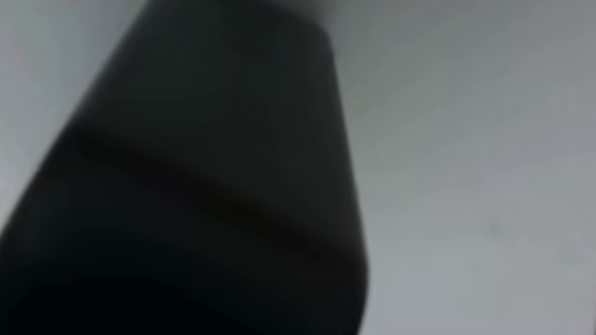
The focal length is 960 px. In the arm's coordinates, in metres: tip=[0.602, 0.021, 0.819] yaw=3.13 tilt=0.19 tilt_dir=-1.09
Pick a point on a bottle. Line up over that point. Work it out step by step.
Bottle: pixel (204, 187)
Spot straight below the gripper: (212, 286)
Error right in the image ≈ 0.000 m
Error up in the image ≈ 0.022 m
Image right, in the arm's axes = (cos(yaw), sin(yaw)) = (cos(3.13), sin(3.13)) = (-1.000, 0.012)
Image up, in the arm's axes = (-sin(yaw), cos(yaw)) = (-0.012, -1.000)
Move = error right × image right + error up × image up = 0.000 × (-1.000, 0.012) + 0.022 × (-0.012, -1.000) = (0.000, -0.022) m
New position = tip + move = (0.602, 0.021) + (0.000, -0.022) = (0.602, -0.001) m
Length of the move = √(0.000² + (-0.022)²) = 0.022 m
Lined up already (within 0.02 m)? 0.022 ≥ 0.02, so no
